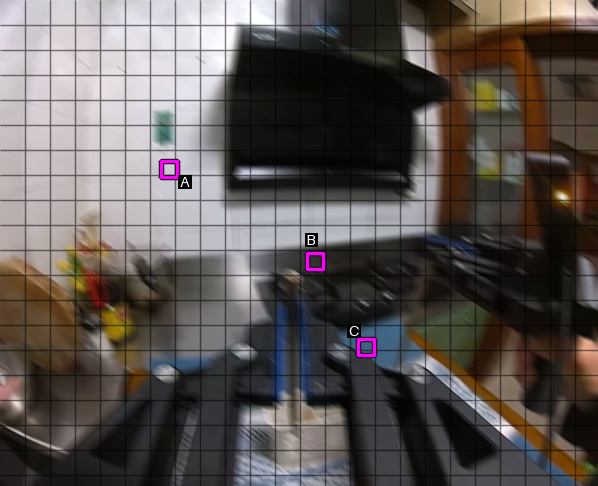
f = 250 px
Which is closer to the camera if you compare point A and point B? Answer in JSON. {"value": "point A"}
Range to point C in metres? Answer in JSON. {"value_m": 0.590}
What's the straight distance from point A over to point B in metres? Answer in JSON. {"value_m": 0.748}
